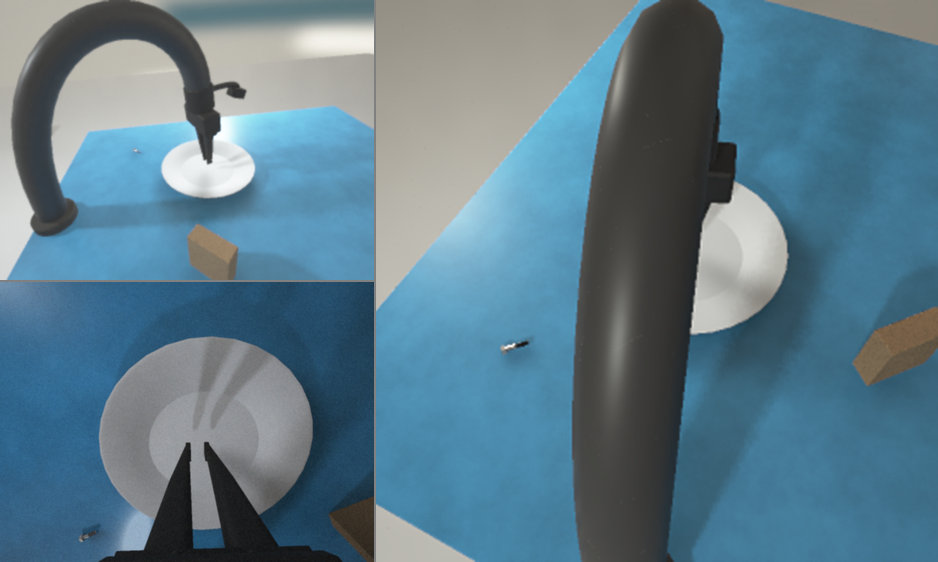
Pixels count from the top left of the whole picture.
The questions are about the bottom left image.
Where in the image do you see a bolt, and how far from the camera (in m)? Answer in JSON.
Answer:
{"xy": [89, 534], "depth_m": 0.236}

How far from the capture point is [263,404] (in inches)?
6.73

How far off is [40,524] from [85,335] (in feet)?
0.943

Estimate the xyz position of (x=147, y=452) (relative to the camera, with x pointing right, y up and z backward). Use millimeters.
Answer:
(-50, -38, -193)

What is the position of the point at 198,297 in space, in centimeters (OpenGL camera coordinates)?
(1.1, 11.9, -14.7)

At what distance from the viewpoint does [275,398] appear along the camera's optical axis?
0.539ft

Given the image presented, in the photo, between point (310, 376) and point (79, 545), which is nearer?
point (310, 376)

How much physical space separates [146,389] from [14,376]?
0.148 meters

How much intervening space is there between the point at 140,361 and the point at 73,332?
3.13 inches

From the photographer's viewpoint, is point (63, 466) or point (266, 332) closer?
point (266, 332)

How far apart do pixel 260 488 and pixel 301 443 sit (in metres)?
0.078

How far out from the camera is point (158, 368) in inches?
5.89

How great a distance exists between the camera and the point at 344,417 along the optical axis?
187 mm

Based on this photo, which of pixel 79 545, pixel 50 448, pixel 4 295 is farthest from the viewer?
pixel 79 545

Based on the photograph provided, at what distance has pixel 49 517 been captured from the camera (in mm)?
233

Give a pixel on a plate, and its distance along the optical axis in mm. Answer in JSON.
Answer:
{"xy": [200, 409], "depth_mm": 177}

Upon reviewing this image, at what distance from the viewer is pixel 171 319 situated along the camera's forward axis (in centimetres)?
15.2

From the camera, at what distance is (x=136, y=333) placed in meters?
0.156

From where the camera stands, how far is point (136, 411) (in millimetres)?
169
